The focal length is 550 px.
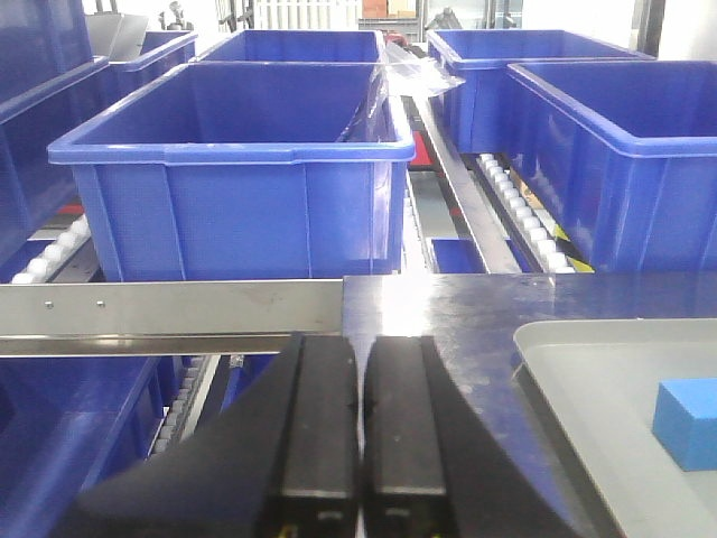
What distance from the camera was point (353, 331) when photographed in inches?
18.14

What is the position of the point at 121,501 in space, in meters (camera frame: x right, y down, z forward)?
(-0.025, 0.028, 0.061)

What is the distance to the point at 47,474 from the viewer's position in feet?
3.105

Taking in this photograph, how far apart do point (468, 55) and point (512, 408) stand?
109.6 cm

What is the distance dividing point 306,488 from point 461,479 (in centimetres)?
2.1

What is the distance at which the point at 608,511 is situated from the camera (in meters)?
0.277

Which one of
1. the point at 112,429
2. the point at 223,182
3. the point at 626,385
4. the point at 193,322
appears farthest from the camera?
the point at 112,429

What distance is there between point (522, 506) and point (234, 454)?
0.037 metres

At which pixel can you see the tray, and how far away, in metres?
[560,359], 0.402 metres

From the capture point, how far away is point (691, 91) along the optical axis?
0.910 m

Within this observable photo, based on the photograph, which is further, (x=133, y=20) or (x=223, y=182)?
(x=133, y=20)

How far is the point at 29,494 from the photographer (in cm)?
91.0

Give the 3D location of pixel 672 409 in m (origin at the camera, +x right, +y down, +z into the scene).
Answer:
(0.178, 0.089, 0.302)

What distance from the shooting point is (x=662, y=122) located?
3.057ft

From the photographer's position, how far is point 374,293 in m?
0.526

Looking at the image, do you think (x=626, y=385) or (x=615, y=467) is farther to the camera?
(x=626, y=385)

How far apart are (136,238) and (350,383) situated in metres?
0.513

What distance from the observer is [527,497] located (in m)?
0.070
